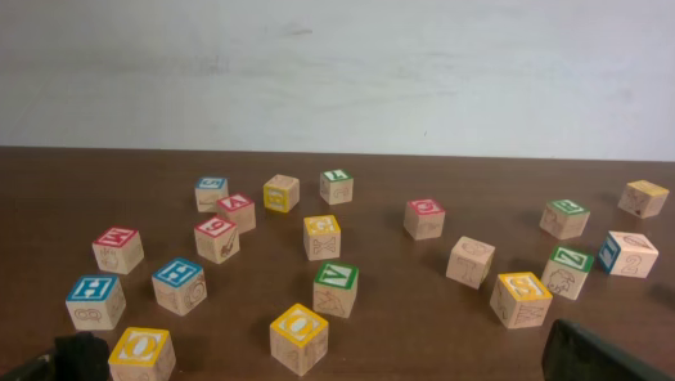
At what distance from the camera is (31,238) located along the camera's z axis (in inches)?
16.45

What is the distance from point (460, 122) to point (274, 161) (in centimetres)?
27.7

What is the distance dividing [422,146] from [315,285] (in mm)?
368

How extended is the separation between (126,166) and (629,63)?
0.71 m

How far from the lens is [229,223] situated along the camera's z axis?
40.4 centimetres

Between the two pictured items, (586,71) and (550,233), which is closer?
(550,233)

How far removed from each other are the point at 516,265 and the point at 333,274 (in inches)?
7.45

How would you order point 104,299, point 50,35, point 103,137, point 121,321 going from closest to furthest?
point 104,299 → point 121,321 → point 50,35 → point 103,137

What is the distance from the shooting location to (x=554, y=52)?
1.899ft

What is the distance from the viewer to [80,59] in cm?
57.1

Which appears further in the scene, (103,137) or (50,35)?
(103,137)

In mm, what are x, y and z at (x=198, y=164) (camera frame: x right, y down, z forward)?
(-200, -38, 591)

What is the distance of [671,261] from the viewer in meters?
0.43

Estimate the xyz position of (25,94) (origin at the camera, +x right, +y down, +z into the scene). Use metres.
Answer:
(-0.463, -0.143, 0.592)

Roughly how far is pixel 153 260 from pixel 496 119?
19.59 inches

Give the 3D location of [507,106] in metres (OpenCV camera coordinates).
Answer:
(0.241, -0.120, 0.613)

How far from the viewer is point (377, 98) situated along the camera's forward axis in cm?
60.4

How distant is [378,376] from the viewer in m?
0.29

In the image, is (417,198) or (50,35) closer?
(417,198)

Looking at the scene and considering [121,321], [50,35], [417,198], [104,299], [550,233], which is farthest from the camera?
[50,35]

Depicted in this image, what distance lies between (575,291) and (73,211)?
20.71 inches

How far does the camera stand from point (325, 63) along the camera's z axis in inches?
22.79

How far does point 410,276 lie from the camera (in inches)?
15.31
